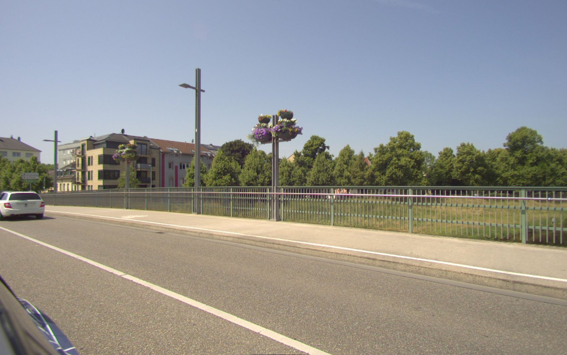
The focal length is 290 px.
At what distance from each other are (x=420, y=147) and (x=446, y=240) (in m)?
40.8

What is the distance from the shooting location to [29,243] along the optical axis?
8.08 metres

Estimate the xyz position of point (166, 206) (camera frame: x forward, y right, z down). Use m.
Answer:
(16.06, -6.16, 1.58)

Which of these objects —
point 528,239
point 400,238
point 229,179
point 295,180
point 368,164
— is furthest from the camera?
point 368,164

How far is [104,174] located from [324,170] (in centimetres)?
4008

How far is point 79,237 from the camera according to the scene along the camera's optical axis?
30.0 ft

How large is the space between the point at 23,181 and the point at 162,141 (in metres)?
29.5

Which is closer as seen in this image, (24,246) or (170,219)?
(24,246)

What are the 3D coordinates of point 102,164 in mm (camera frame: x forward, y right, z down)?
(52436, -31510, -2029)

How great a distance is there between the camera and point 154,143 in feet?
212

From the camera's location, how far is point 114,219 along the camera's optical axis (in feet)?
45.2

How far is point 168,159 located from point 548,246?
6290 cm

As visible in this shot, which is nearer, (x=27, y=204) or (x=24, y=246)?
(x=24, y=246)

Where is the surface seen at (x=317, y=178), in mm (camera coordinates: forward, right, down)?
(56490, 7366, 433)

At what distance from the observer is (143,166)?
56189 mm

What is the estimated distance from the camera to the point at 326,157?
69580 millimetres

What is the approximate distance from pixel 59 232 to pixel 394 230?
46759mm

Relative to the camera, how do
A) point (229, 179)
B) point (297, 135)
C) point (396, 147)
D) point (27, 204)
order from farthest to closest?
point (396, 147)
point (229, 179)
point (27, 204)
point (297, 135)

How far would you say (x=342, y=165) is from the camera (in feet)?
210

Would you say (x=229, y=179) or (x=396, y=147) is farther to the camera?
(x=396, y=147)

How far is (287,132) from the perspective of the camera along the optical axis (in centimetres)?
1063

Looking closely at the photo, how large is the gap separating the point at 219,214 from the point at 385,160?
60.2 meters

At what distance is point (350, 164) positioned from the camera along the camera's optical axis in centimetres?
7360
